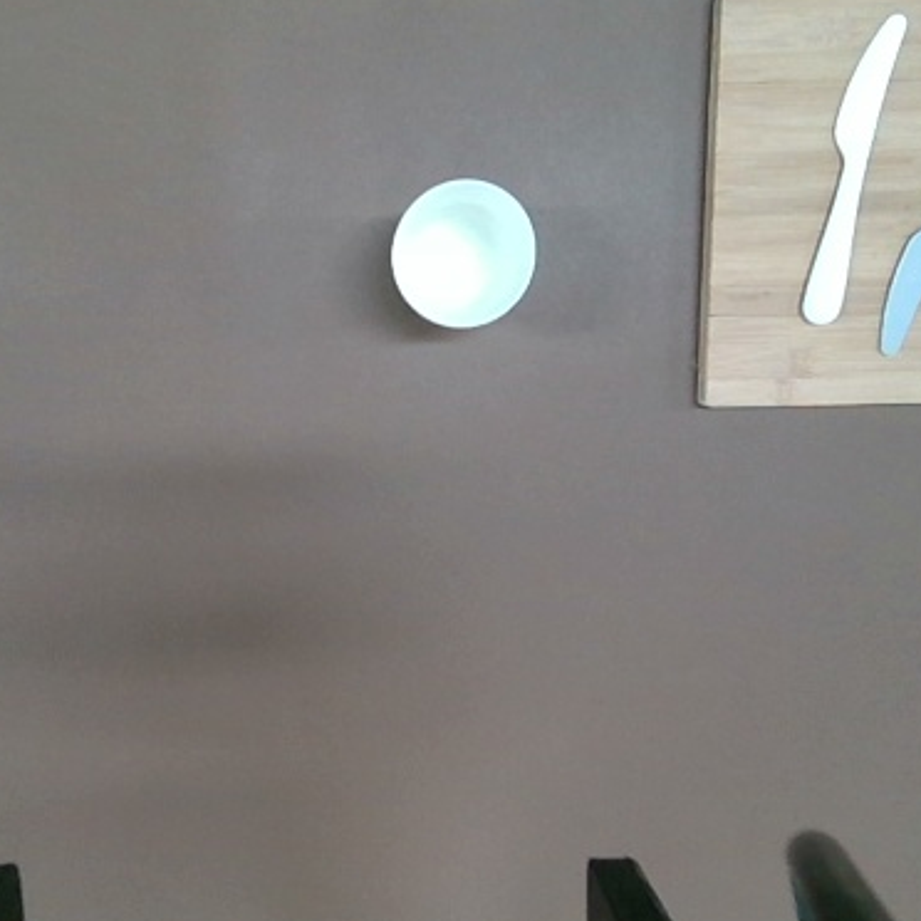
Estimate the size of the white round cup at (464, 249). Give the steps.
True span ≈ 7.9 cm
Edges: (464, 179), (464, 328)
Span in the image = 328 - 179 = 149 px
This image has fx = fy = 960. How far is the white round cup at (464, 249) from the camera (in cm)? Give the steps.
Distance = focal length × true span / span in the image = 960 × 7.9 / 149 = 50.9 cm
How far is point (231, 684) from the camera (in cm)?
64.1
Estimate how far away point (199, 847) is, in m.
0.666
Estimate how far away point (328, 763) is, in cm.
65.1
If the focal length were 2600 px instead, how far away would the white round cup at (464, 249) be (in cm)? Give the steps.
Distance = focal length × true span / span in the image = 2600 × 7.9 / 149 = 137.9 cm
